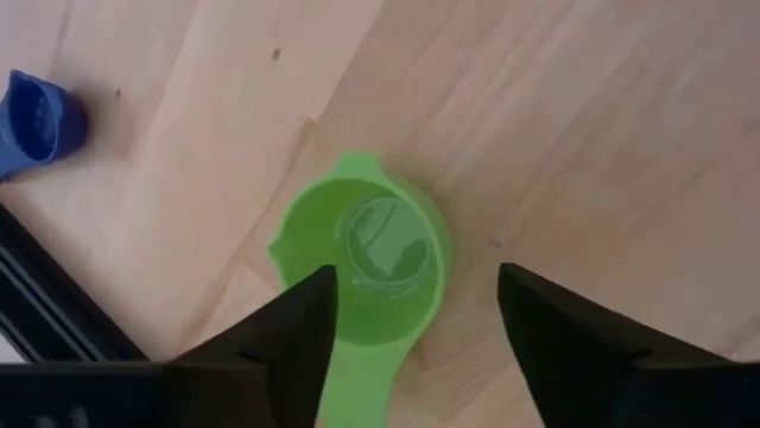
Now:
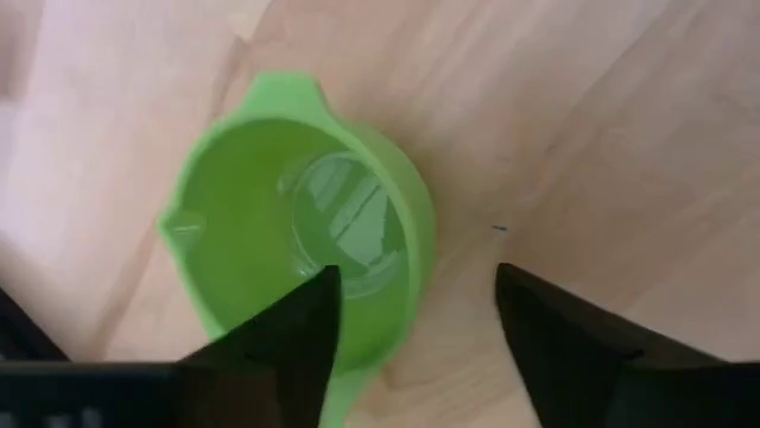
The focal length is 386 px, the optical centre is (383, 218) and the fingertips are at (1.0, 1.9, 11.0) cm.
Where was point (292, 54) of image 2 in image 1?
[348, 129]
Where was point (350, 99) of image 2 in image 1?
[390, 160]
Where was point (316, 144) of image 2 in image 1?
[368, 191]
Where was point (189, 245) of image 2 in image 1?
[284, 262]
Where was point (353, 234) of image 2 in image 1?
[393, 253]
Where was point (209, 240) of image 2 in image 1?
[297, 258]
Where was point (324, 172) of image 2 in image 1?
[372, 211]
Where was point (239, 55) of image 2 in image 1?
[308, 130]
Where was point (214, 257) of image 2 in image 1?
[300, 269]
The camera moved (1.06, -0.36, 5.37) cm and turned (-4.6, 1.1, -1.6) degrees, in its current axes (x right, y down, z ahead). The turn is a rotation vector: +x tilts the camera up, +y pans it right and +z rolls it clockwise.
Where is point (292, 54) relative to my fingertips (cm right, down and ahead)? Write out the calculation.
In image 1: (348, 129)
Lens distortion: small
With the camera's turn undone = (348, 129) rotated by (4.6, -1.1, 1.6) degrees = (343, 94)
Shift in x = 343 - 292 = 51 px
Pixels from centre = 343 - 383 = -40 px
Depth = (focal length × move right - pixels from centre × move ahead) / shift = (386 × 1.06 - (-40) × 5.37) / 51 = (409.16 - (-214.8)) / 51 = 623.96 / 51 = 12.2 cm
Right of the camera = (x - centre x) × depth / focal length = (292 - 383) × 12.2 / 386 = -2.9 cm
Down from the camera = (y - centre y) × depth / focal length = (54 - 218) × 12.2 / 386 = -5.2 cm
From the fingertips = (right, down, depth) - fingertips = (-2.9, -5.2, 12.2) - (1.0, 1.9, 11.0) = (-3.9, -7.1, 1.2) cm
Would closing now pinch that exact spot? no
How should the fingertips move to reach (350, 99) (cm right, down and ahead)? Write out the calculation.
In image 1: (390, 160)
Lens distortion: small
With the camera's turn undone = (390, 160) rotated by (4.6, -1.1, 1.6) degrees = (385, 128)
Shift in x = 385 - 350 = 35 px
Pixels from centre = 385 - 383 = 2 px
Depth = (focal length × move right - pixels from centre × move ahead) / shift = (386 × 1.06 - 2 × 5.37) / 35 = (409.16 - 10.74) / 35 = 398.42 / 35 = 11.4 cm
Right of the camera = (x - centre x) × depth / focal length = (350 - 383) × 11.4 / 386 = -1.0 cm
Down from the camera = (y - centre y) × depth / focal length = (99 - 218) × 11.4 / 386 = -3.5 cm
From the fingertips = (right, down, depth) - fingertips = (-1.0, -3.5, 11.4) - (1.0, 1.9, 11.0) = (-2.0, -5.4, 0.4) cm
Would closing now pinch that exact spot? no
